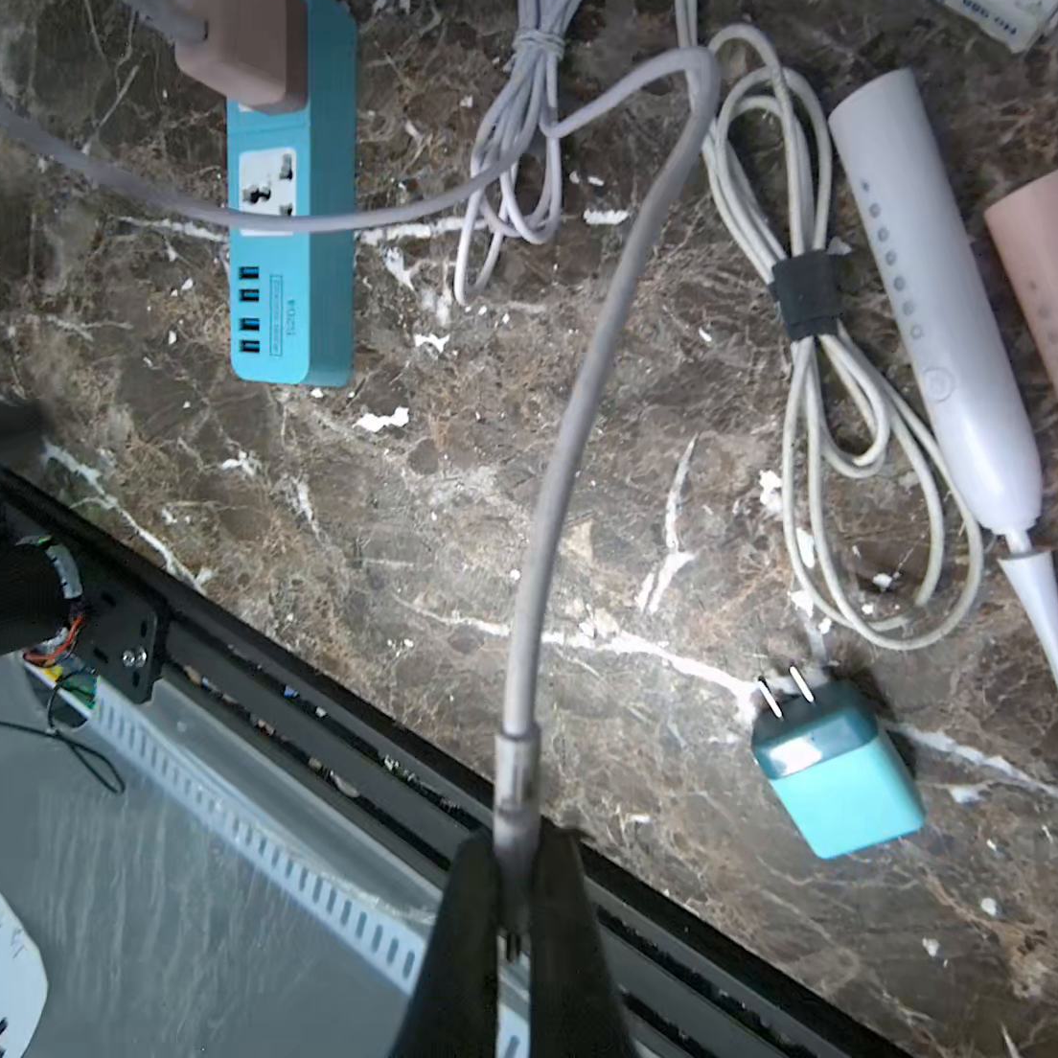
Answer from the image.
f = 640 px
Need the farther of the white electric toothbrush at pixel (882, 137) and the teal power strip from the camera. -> the teal power strip
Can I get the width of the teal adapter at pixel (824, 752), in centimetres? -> 4.2 cm
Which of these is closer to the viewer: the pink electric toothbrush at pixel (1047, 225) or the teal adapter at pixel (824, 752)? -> the pink electric toothbrush
